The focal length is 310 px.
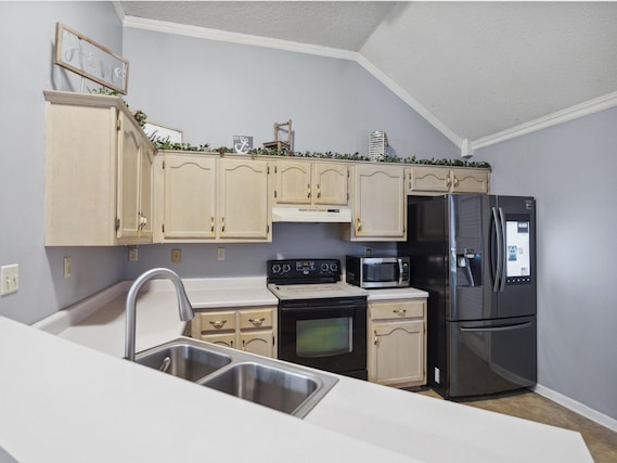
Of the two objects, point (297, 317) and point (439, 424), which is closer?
point (439, 424)

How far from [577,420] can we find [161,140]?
3.98 m

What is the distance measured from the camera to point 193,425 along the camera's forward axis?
1.43 feet

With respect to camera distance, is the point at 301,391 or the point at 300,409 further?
the point at 301,391

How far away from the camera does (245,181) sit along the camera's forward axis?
2610 millimetres

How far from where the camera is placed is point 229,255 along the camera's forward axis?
9.49 ft

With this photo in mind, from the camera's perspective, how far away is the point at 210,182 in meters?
2.53

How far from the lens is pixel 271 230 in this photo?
2789mm

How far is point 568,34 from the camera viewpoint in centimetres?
214

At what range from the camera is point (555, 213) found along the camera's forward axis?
2731 mm

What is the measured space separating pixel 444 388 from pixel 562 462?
2250 millimetres

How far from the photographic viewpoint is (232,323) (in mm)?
2313

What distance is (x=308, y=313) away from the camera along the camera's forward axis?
8.02 ft

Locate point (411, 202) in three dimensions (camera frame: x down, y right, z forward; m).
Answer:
(-0.30, 1.05, 3.20)

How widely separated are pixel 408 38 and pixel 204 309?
2.90m

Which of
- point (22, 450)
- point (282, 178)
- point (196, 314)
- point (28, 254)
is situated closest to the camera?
point (22, 450)

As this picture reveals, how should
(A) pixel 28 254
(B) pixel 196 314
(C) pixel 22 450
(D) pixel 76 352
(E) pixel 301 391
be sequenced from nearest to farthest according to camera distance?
(C) pixel 22 450
(D) pixel 76 352
(E) pixel 301 391
(A) pixel 28 254
(B) pixel 196 314

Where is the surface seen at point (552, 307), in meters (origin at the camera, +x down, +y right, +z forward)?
(0.66, 2.11, 2.75)

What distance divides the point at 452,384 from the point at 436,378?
15cm

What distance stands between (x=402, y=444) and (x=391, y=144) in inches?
124

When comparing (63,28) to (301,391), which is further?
(63,28)

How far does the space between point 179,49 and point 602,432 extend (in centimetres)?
459

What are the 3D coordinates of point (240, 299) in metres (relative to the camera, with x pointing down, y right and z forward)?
(0.53, -0.53, 2.35)
